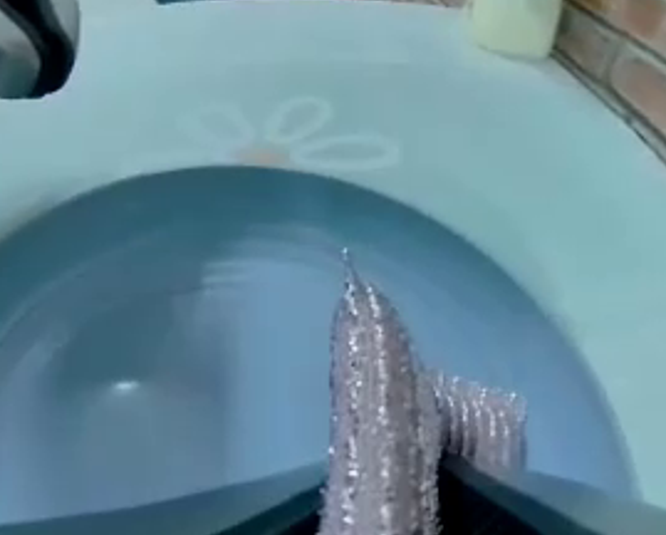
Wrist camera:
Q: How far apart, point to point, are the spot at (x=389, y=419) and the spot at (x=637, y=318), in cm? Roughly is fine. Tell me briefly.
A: As the crow flies, the spot at (x=389, y=419) to the spot at (x=637, y=318) is 15 cm.
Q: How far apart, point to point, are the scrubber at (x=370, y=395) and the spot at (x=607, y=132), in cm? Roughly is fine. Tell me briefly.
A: As the crow flies, the scrubber at (x=370, y=395) to the spot at (x=607, y=132) is 33 cm.
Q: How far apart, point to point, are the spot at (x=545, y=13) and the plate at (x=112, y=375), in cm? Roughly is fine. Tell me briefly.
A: As the crow flies, the spot at (x=545, y=13) to the plate at (x=112, y=375) is 46 cm.
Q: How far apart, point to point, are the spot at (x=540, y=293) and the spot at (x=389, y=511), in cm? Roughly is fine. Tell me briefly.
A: As the crow flies, the spot at (x=540, y=293) to the spot at (x=389, y=511) is 13 cm.
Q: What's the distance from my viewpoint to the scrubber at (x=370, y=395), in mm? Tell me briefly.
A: From the lens, the scrubber at (x=370, y=395) is about 82 mm away.
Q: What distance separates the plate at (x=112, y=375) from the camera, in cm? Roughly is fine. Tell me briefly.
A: Looking through the camera, the plate at (x=112, y=375) is about 13 cm away.
